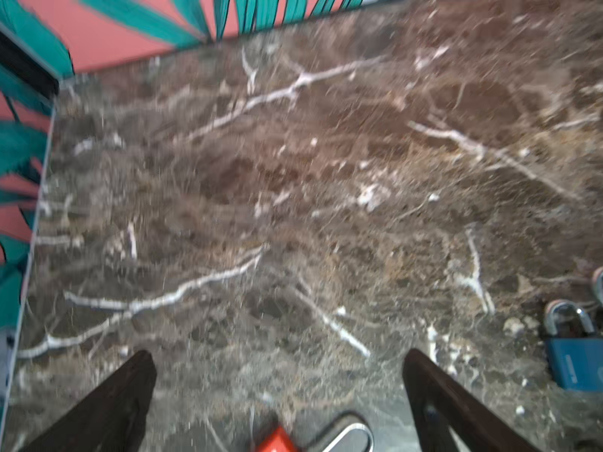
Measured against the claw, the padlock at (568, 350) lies right.
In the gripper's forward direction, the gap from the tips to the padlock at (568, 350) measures 69 mm.
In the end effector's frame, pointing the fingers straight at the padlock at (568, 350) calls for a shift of 229 mm right and 87 mm down.
